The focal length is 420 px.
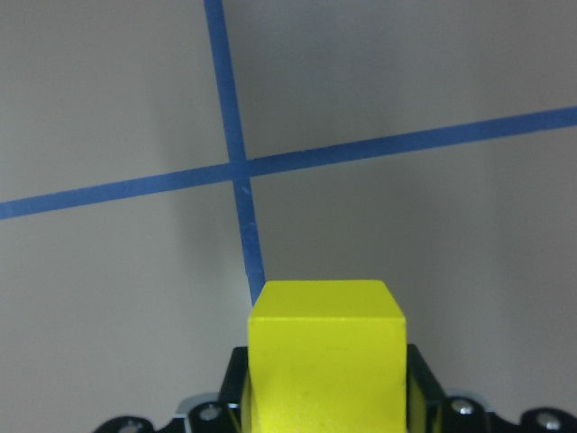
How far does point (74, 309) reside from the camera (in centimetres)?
25.2

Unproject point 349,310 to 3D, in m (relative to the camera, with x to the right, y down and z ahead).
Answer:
(0.019, 0.031, 0.139)

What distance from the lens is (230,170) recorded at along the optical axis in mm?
236

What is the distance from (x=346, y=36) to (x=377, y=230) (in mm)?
106

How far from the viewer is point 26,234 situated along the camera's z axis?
0.251 metres

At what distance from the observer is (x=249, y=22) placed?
9.00 inches

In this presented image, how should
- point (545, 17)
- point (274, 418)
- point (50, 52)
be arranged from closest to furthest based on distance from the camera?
point (274, 418)
point (545, 17)
point (50, 52)

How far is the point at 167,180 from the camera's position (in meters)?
0.240

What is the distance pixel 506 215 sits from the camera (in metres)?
0.224

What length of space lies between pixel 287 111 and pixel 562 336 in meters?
0.194

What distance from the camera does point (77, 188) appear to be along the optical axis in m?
0.246

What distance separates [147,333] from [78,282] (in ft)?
0.168

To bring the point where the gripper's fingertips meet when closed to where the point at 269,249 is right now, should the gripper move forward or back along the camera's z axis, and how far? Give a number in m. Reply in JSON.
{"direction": "forward", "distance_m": 0.078}

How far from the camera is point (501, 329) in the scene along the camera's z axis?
9.03 inches

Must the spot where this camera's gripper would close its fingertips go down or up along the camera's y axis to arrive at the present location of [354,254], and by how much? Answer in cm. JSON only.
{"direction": "up", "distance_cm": 3.7}

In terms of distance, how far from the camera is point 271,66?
229mm

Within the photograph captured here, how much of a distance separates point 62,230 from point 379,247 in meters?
0.186

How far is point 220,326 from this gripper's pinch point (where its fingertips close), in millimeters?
100

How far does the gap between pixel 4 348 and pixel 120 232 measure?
108 millimetres

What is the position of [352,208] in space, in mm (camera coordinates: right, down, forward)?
(34, -5, 232)

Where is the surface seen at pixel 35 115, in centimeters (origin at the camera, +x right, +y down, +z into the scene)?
(-15.0, -6.1, 24.5)

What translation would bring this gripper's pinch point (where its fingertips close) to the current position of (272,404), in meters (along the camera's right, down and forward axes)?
(-0.018, 0.003, -0.025)

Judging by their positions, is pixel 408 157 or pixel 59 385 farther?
pixel 59 385

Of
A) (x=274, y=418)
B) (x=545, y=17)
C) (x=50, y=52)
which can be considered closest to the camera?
(x=274, y=418)

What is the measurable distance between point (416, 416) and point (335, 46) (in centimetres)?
18.1

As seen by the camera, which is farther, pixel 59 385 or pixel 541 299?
pixel 59 385

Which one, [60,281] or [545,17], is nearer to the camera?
[545,17]
